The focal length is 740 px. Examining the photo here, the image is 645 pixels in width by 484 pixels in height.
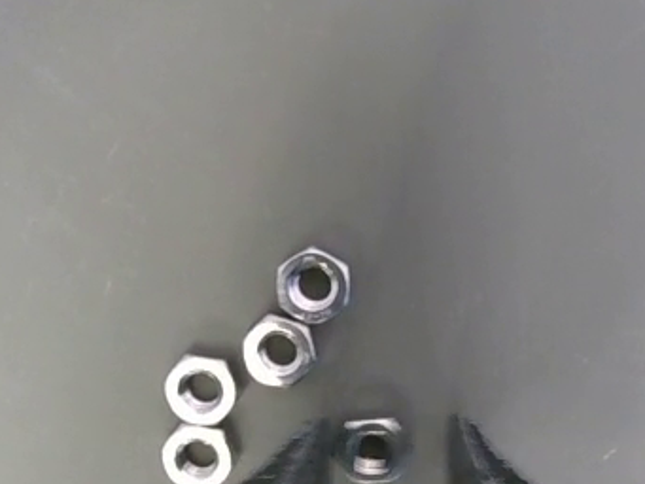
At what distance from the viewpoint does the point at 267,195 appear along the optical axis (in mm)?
145

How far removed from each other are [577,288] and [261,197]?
2.51 inches

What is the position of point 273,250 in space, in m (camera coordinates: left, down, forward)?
(0.009, 0.002, 0.146)

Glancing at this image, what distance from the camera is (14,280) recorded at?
5.96 inches

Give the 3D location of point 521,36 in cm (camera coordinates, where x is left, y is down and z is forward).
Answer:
(-3.7, -3.8, 13.8)

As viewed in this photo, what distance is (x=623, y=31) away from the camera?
0.137 m

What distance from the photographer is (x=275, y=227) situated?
14.6cm

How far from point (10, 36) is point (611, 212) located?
0.117 meters

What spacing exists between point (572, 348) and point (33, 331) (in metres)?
0.107

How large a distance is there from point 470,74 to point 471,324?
47 millimetres

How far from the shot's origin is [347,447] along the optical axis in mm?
148

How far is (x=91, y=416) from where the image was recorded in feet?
0.500

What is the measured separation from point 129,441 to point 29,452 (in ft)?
0.069

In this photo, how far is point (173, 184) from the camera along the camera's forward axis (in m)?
0.147

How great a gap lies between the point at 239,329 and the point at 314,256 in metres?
0.022

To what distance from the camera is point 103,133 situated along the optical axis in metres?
0.147

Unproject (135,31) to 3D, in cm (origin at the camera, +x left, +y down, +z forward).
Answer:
(3.4, -3.8, 14.5)

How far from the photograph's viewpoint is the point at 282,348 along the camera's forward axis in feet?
0.486
